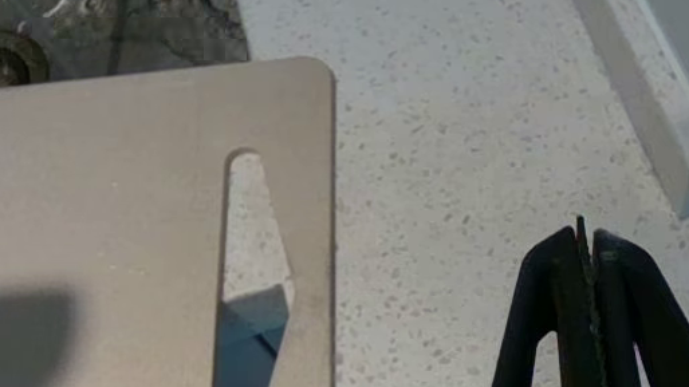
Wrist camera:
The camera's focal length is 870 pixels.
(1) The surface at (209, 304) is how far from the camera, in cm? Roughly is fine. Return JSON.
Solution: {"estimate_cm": 37}
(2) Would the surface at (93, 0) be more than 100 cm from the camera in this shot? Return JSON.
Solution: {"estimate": false}
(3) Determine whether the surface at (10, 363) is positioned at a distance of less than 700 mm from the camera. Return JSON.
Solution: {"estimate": true}
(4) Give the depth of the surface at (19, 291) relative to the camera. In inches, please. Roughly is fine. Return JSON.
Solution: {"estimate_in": 15}
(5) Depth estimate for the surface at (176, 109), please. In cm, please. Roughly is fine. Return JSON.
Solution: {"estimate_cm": 43}
